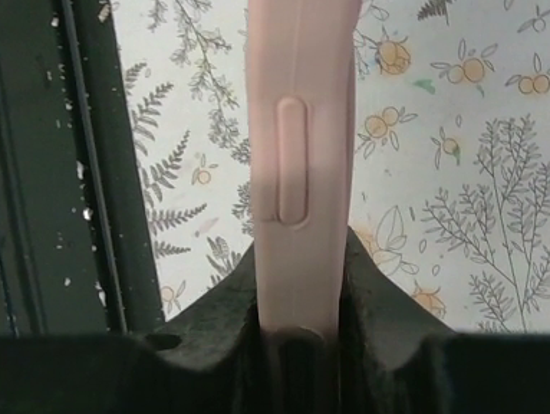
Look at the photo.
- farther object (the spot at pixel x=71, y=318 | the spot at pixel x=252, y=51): the spot at pixel x=71, y=318
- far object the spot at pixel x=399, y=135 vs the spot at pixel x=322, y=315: the spot at pixel x=399, y=135
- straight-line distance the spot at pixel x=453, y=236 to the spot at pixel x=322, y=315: 24.5 cm
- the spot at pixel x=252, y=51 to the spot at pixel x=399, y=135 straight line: 25.6 cm
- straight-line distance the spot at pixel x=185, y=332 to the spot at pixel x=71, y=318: 29.6 cm
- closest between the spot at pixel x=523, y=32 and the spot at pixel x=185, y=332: the spot at pixel x=185, y=332
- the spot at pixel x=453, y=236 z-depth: 30.9 cm
